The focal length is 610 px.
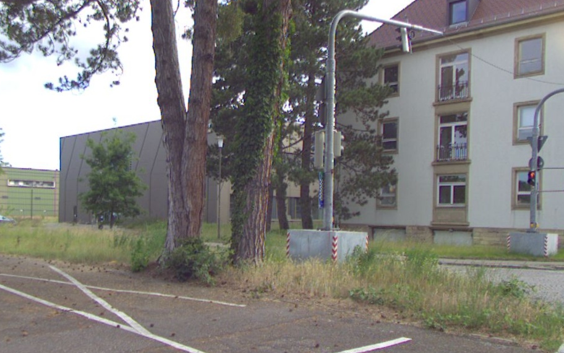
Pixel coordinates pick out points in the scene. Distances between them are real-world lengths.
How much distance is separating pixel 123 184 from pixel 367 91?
17.7 metres

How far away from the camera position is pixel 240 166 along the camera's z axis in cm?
1272

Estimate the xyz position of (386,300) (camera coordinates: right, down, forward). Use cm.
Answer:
(151, 178, 944)

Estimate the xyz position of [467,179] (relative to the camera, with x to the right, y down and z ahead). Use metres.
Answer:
(10.59, 0.25, 38.43)

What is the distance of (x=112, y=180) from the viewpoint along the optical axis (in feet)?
129

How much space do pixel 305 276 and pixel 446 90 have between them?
3218 cm

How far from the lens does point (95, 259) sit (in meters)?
13.8

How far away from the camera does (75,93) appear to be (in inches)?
662

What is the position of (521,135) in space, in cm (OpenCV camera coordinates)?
(1278, -207, 3668)

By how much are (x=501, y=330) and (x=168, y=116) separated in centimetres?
736

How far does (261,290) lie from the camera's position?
10.3 m

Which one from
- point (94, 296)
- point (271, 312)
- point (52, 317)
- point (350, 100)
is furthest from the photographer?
point (350, 100)

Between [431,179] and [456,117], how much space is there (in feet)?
15.6

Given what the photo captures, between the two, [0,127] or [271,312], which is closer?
[271,312]

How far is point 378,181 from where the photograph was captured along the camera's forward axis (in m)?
35.6

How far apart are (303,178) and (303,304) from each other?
25.4 metres

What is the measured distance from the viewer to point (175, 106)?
1254 cm

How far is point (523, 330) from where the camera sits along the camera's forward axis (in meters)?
7.81

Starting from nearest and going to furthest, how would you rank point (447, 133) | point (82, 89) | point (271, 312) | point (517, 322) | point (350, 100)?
point (517, 322), point (271, 312), point (82, 89), point (350, 100), point (447, 133)

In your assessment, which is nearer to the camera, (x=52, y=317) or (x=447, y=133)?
(x=52, y=317)

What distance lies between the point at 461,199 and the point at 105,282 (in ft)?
114

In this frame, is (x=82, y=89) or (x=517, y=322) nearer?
(x=517, y=322)

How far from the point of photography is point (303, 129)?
36.7 metres
